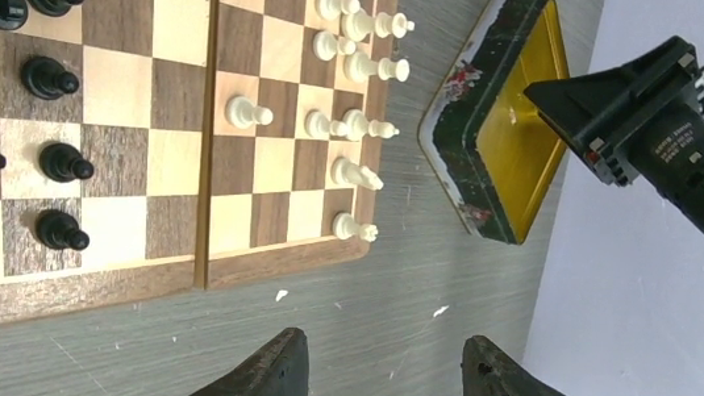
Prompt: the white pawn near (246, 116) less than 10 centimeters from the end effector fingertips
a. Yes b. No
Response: b

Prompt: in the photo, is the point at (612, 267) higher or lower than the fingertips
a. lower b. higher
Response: b

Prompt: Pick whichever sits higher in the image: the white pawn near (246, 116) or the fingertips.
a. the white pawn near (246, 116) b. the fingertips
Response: a

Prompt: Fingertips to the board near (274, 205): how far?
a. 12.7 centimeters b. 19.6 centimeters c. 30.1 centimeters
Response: b

